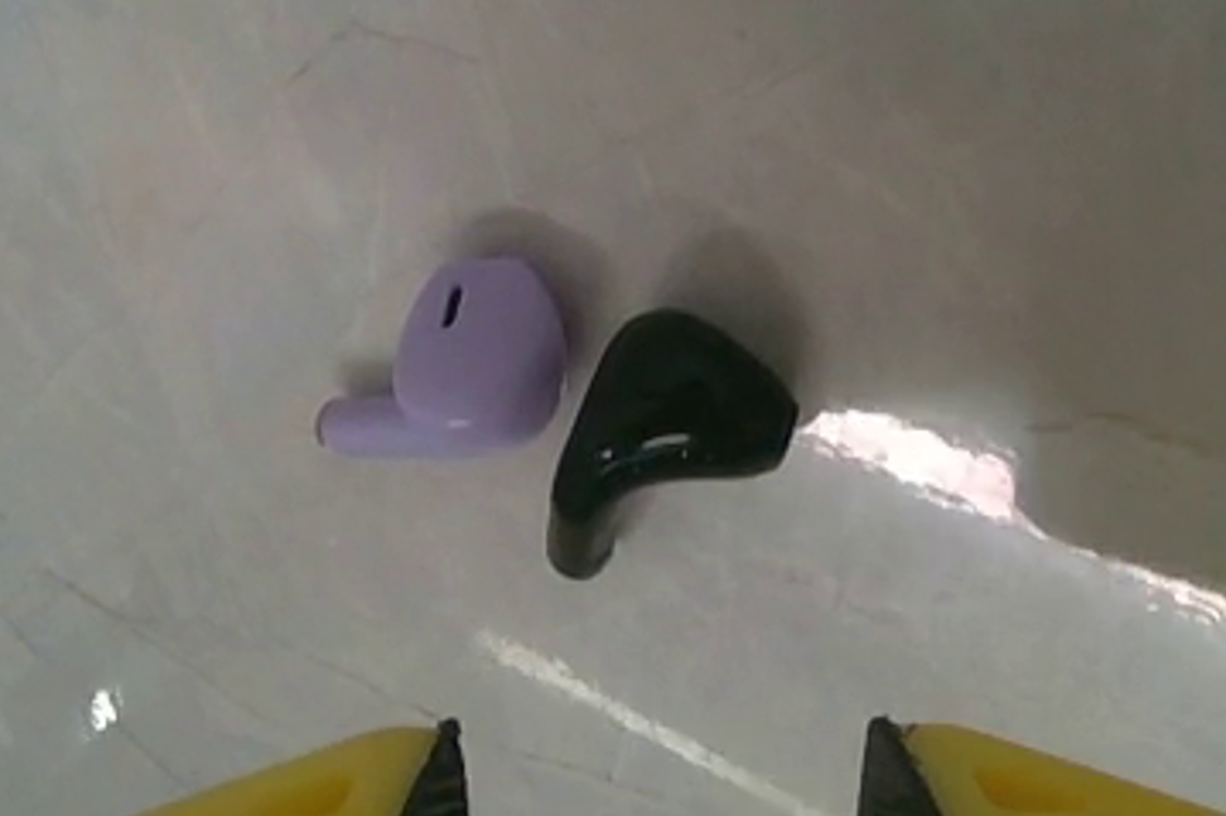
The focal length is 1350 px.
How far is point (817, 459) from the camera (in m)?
0.112
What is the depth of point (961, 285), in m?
0.100
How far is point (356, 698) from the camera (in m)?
0.152
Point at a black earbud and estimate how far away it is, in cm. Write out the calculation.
Position in the image: (664, 428)
Edge pixels: (555, 480), (761, 359)
Size in the image = √((761 − 555)² + (480 − 359)²) = 239 px
Actual size ≈ 2.0 cm
Distance from the camera = focal length × actual size ÷ size in the image = 1350 × 2.0 ÷ 239 = 11.3 cm
